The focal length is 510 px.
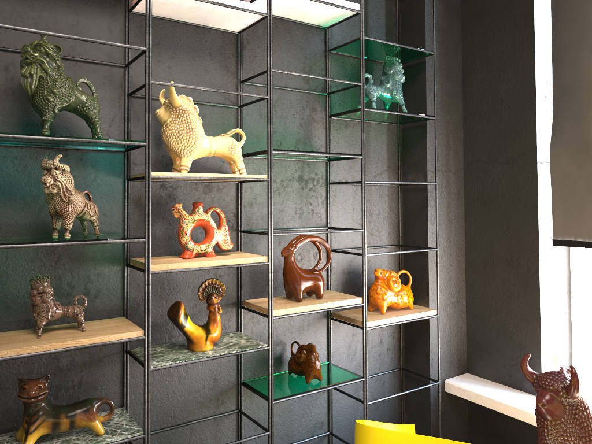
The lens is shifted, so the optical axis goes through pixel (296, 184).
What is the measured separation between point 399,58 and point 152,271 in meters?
1.72

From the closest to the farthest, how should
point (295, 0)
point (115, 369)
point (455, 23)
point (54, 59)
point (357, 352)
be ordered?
point (54, 59) < point (115, 369) < point (295, 0) < point (357, 352) < point (455, 23)

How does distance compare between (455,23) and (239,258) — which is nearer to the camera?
(239,258)

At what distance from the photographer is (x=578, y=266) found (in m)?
2.62

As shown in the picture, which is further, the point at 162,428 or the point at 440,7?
the point at 440,7

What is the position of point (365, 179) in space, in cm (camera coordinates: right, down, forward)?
(32, -2, 235)

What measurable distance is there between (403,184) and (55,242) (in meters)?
1.81

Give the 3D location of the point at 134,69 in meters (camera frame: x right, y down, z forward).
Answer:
(-0.65, -0.46, 2.05)

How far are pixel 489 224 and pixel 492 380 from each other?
824 millimetres

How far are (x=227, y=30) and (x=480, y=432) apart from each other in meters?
2.46

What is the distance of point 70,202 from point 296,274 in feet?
3.24

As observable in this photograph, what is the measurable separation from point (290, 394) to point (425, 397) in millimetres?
958

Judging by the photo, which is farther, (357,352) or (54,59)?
(357,352)

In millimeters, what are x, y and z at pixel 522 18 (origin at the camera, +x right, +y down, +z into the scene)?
(1148, -841, 2587)

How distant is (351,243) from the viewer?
104 inches

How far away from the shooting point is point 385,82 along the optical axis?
2.61 metres

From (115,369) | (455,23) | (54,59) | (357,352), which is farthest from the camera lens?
(455,23)

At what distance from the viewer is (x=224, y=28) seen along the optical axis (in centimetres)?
226

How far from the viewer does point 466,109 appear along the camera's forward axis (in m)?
2.87

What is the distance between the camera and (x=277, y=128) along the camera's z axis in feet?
7.93

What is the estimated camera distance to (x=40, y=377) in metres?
1.83

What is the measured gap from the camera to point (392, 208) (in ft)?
9.23

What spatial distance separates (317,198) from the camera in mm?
2534
